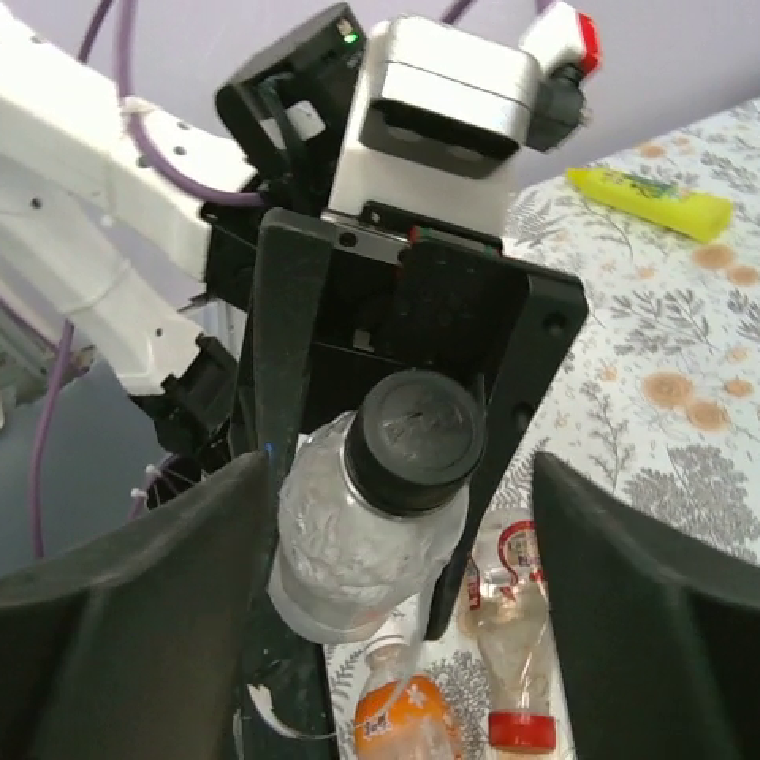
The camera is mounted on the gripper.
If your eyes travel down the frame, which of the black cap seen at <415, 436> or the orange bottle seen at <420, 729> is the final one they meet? The orange bottle
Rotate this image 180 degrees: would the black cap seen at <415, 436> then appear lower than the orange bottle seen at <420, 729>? Yes
